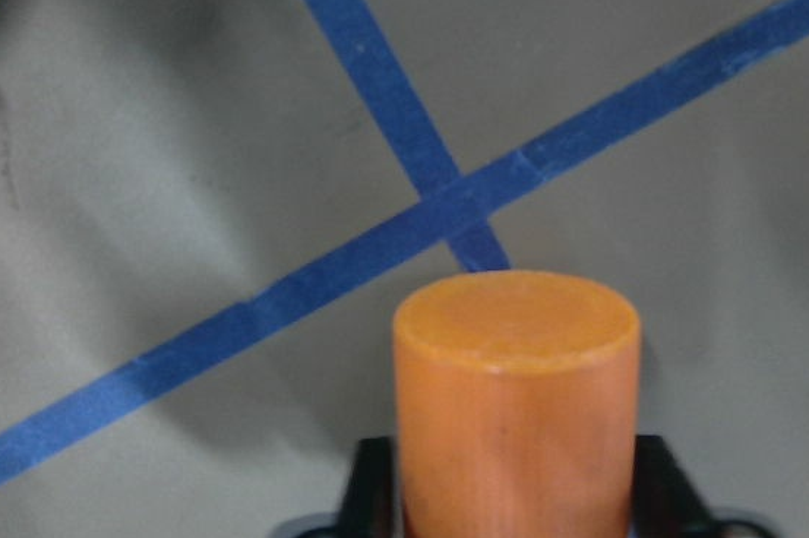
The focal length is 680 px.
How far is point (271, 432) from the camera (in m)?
0.151
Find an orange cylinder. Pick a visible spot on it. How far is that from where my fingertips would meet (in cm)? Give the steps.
Where the fingertips would meet: pixel (508, 473), depth ≈ 16.0 cm
Orange cylinder: pixel (515, 360), depth ≈ 10.5 cm
Ahead = object depth - fingertip depth = 10.5 - 16.0 = -5.5 cm
Right of the fingertips ≈ -0.3 cm
Down from the fingertips ≈ -3.7 cm
Total distance = √(ahead² + right² + down²) = √((-5.5)² + (-0.3)² + (-3.7)²) = 6.6 cm
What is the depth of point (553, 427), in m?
0.107
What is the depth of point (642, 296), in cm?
15.7
